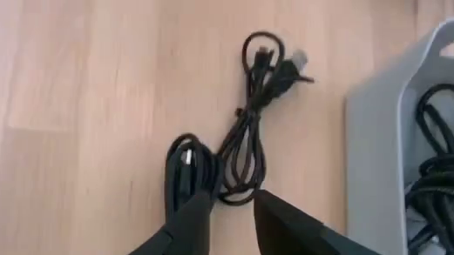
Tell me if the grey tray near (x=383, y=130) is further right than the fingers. yes
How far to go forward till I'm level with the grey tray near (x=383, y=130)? 8 centimeters
